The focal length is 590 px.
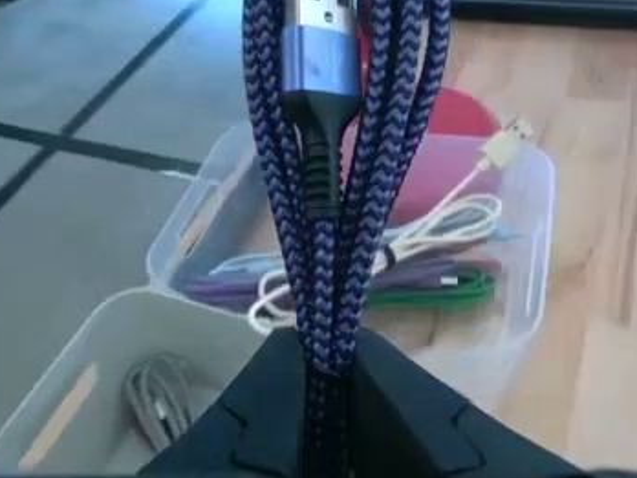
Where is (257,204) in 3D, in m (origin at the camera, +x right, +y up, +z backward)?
(-0.044, 0.024, -0.417)

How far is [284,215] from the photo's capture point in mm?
99

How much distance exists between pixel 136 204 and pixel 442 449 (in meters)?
1.778

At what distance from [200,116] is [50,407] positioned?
1836 mm

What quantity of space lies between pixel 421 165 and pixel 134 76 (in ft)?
6.955

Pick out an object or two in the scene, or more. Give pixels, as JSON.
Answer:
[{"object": "bundled purple braided USB cable", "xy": [326, 140]}]

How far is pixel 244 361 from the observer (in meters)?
0.303

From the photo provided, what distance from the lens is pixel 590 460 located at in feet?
0.979

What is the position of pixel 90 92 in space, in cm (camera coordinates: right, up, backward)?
(-87.2, 56.0, -221.6)

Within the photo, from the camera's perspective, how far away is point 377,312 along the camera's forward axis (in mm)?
360

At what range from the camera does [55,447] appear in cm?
27.7

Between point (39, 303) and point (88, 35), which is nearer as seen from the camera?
point (39, 303)

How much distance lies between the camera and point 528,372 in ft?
1.097

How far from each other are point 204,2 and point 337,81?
8.992ft

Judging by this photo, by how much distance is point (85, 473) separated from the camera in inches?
11.75

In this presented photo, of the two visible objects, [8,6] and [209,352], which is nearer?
[209,352]

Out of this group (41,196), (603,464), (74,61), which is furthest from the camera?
(74,61)

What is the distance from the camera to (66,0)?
2802 mm
